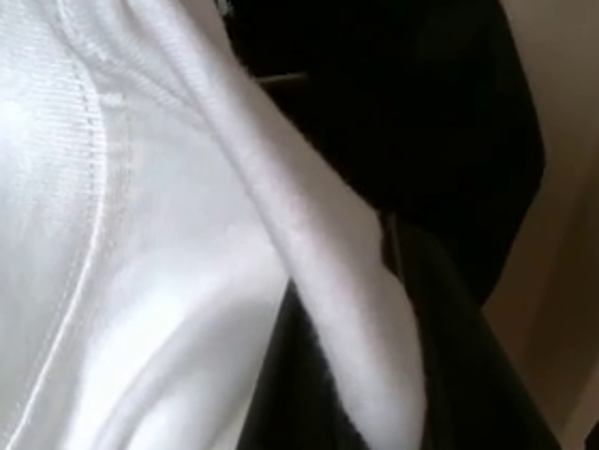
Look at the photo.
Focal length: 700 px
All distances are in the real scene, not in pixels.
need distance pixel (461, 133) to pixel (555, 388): around 46 centimeters
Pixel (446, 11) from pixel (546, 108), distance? around 16 centimeters
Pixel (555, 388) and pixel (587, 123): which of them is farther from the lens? pixel (555, 388)
